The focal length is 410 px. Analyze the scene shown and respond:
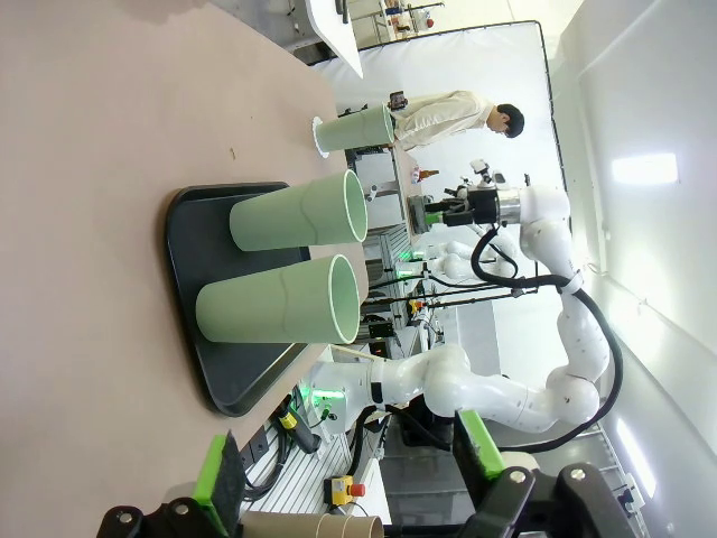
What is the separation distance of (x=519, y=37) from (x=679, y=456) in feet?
12.144

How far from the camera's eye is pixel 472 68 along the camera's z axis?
294.2 centimetres

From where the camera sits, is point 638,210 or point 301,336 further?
point 638,210

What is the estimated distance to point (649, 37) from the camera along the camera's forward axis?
7.103ft

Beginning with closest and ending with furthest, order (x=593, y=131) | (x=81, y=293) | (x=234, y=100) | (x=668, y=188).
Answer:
(x=81, y=293)
(x=234, y=100)
(x=668, y=188)
(x=593, y=131)

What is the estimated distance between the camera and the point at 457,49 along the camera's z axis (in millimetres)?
2904

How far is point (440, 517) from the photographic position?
3.193 metres

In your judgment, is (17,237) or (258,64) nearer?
(17,237)

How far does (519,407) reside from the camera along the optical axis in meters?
0.842

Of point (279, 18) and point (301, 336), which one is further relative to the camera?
point (279, 18)

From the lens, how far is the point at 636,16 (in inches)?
87.79

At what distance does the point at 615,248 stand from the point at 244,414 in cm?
406.3

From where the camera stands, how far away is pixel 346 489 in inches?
38.67

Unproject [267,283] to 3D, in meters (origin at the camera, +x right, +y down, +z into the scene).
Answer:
(-0.078, 0.005, 0.373)

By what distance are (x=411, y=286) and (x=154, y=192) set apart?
7.430ft

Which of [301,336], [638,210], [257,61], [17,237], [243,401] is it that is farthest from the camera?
[638,210]

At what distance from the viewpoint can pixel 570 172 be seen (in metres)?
3.811

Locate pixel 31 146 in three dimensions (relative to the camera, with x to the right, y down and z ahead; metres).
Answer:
(-0.232, -0.096, 0.219)

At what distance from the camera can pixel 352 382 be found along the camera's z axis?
94.5cm

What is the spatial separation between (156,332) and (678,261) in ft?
11.082

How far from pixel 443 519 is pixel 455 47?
13.397ft

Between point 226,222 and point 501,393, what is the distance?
69.7 centimetres

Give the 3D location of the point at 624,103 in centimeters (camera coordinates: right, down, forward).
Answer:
(243.3, -155.1, 281.3)
